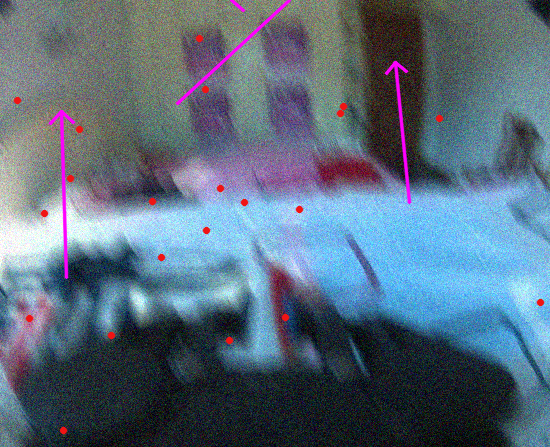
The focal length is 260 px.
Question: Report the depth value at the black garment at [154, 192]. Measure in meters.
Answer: About 0.97 m.

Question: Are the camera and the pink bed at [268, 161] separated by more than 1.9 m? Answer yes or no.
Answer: No.

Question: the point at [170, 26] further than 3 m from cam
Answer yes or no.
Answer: No.

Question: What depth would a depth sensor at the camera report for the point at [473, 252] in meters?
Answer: About 0.22 m.

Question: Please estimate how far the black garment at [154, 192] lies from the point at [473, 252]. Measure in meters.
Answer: About 1.04 m.

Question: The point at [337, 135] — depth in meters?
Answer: About 2.32 m.

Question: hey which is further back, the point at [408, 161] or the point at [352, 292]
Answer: The point at [408, 161].

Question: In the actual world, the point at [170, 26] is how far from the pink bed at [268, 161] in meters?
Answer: About 1.84 m.

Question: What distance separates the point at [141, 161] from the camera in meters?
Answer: About 1.62 m.

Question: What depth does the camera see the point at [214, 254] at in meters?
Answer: About 0.27 m.

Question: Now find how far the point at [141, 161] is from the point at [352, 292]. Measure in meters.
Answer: About 1.81 m.

